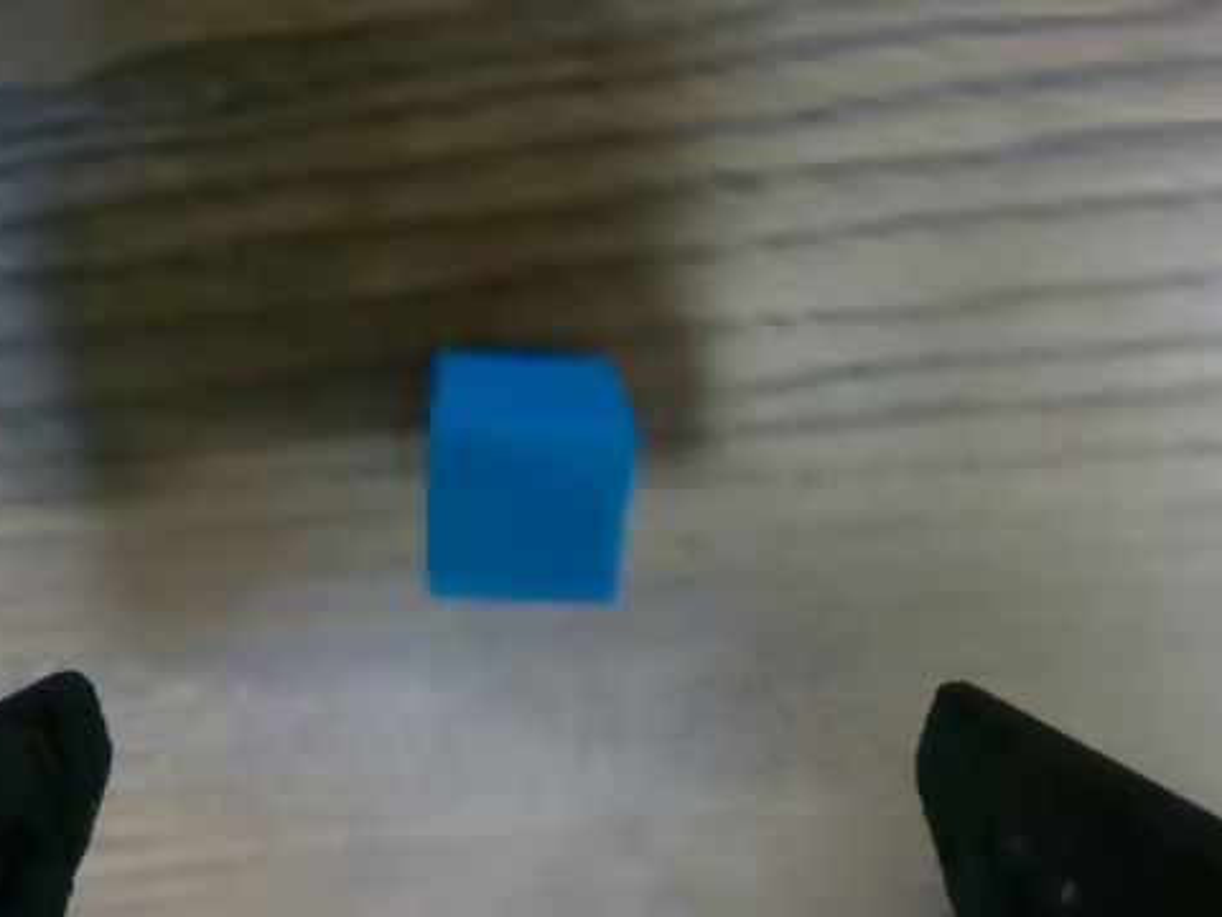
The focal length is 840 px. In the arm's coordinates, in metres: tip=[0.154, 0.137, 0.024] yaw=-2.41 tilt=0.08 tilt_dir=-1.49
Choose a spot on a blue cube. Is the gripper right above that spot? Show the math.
Blue cube: pixel (530, 459)
Where the gripper would land: (501, 547)
Error right in the image: about 0.003 m
Error up in the image: about 0.028 m
Image right, in the arm's axes = (cos(yaw), sin(yaw)) = (cos(-2.41), sin(-2.41)) = (-0.744, -0.668)
Image up, in the arm's axes = (-sin(yaw), cos(yaw)) = (0.668, -0.744)
Move = error right * image right + error up * image up = 0.003 * (-0.744, -0.668) + 0.028 * (0.668, -0.744) = (0.016, -0.023) m
New position = tip + move = (0.154, 0.137) + (0.016, -0.023) = (0.170, 0.114) m
Length of the move = sqrt(0.016^2 + (-0.023)^2) = 0.028 m
Lined up (within 0.02 m)? 0.028 >= 0.02, so no
